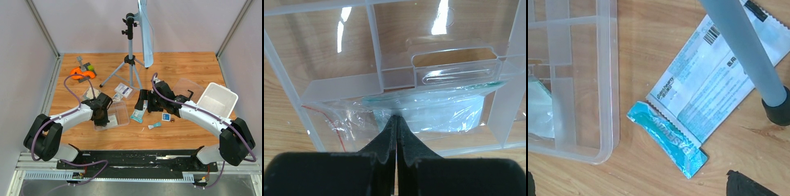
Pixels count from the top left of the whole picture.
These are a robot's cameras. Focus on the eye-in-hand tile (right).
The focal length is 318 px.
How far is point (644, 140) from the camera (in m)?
0.273
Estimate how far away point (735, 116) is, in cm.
22.9
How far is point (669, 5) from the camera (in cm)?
23.6
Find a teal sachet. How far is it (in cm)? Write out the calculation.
Position in the image: (667, 139)
Opposite edges: (634, 104), (699, 169)
Size in pixels = √((699 - 634)² + (169 - 104)²) = 92 px
Physical size ≈ 7.5 cm
Distance = focal length · physical size / size in pixels = 318 · 7.5 / 92 = 25.9 cm
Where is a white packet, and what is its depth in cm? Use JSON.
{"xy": [703, 80], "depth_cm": 23.2}
